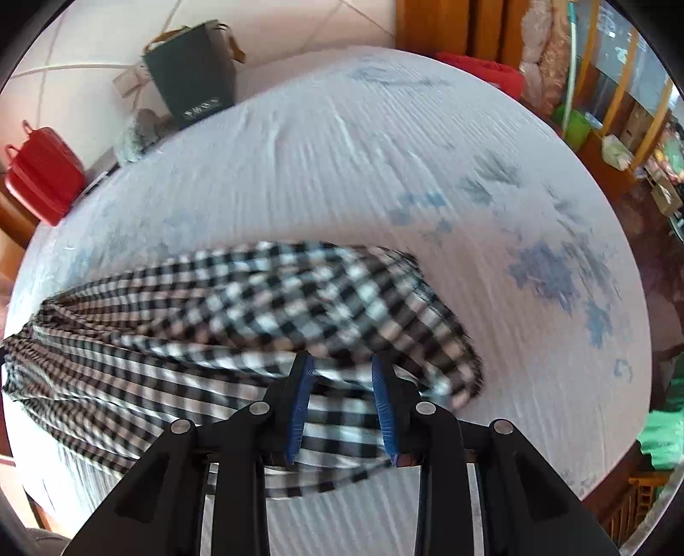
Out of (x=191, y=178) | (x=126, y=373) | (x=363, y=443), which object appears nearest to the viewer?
(x=363, y=443)

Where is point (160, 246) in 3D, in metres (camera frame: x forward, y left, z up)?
(0.237, 0.197, 0.047)

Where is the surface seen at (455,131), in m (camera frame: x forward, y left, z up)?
(0.256, -0.140, 0.192)

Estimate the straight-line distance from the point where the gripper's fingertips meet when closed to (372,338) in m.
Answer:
0.03

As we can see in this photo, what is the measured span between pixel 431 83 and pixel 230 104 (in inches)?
13.65

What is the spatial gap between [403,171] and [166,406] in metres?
0.29

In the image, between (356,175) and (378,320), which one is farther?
(356,175)

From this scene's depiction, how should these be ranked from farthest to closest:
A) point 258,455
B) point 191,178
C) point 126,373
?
point 191,178 > point 126,373 > point 258,455

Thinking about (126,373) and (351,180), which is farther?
(351,180)

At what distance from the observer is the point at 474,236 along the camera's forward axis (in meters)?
0.20

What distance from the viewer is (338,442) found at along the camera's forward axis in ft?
0.43

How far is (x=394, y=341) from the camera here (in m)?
0.14

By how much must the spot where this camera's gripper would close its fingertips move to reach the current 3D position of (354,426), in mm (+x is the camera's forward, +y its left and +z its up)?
(3, -7, -39)

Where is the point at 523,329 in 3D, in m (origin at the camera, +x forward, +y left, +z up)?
(0.160, -0.137, -0.030)

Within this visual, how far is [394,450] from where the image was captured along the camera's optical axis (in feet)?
0.21

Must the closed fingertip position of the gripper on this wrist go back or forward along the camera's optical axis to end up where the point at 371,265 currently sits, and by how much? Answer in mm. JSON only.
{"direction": "forward", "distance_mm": 27}

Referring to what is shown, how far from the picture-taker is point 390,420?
75 millimetres

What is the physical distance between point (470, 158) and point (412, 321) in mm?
210

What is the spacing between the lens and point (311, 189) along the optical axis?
23.5 centimetres

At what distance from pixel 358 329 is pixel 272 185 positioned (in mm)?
177

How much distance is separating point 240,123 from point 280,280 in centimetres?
30.5

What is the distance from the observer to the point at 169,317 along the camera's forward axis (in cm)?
18.8

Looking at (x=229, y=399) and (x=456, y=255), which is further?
(x=456, y=255)

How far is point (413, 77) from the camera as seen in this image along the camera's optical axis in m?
0.33

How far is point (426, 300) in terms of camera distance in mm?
146

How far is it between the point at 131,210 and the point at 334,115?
0.32m

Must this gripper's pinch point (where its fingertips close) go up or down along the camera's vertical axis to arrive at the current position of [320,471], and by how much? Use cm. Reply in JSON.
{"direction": "down", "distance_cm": 7.2}
